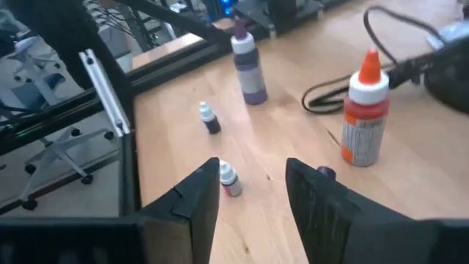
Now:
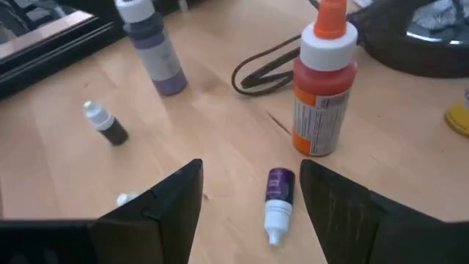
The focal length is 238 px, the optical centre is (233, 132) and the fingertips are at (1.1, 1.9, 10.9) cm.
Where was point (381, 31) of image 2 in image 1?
[439, 74]
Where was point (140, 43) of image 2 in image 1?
[240, 67]
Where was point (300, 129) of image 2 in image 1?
[345, 142]
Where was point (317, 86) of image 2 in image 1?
[358, 113]
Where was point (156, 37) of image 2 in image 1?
[252, 64]
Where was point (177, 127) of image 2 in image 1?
[256, 129]
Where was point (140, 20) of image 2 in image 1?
[244, 53]
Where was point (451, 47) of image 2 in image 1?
out of view
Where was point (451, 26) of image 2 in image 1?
out of view
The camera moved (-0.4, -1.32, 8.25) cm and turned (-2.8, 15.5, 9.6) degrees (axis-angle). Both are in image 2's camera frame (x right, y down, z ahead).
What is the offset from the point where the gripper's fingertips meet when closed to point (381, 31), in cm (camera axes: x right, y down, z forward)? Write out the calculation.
In image 1: (439, 74)
Lens distortion: small
Without the rotation = (439, 74) rotated by (2.8, -15.5, -9.6) degrees = (337, 48)
Shift in x = 337 - 381 = -44 px
Pixels from centre = 337 - 233 = 104 px
Depth = (focal length × move right - pixels from centre × move ahead) / shift = (238 × (-0.4) - 104 × 8.25) / (-44) = (-95.2 - 858) / (-44) = -953.2 / (-44) = 21.7 cm
Right of the camera = (x - centre x) × depth / focal length = (381 - 233) × 21.7 / 238 = 13.5 cm
Down from the camera = (y - centre y) × depth / focal length = (31 - 132) × 21.7 / 238 = -9.2 cm
From the fingertips = (right, down, depth) - fingertips = (13.5, -9.2, 21.7) - (1.1, 1.9, 10.9) = (12.4, -11.1, 10.8) cm
Between the fingers? no
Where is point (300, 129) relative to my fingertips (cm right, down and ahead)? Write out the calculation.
In image 1: (345, 142)
Lens distortion: small
Without the rotation = (345, 142) rotated by (2.8, -15.5, -9.6) degrees = (273, 118)
Shift in x = 273 - 300 = -27 px
Pixels from centre = 273 - 233 = 40 px
Depth = (focal length × move right - pixels from centre × move ahead) / shift = (238 × (-0.4) - 40 × 8.25) / (-27) = (-95.2 - 330) / (-27) = -425.2 / (-27) = 15.7 cm
Right of the camera = (x - centre x) × depth / focal length = (300 - 233) × 15.7 / 238 = 4.4 cm
Down from the camera = (y - centre y) × depth / focal length = (129 - 132) × 15.7 / 238 = -0.2 cm
From the fingertips = (right, down, depth) - fingertips = (4.4, -0.2, 15.7) - (1.1, 1.9, 10.9) = (3.3, -2.1, 4.8) cm
Between the fingers? no
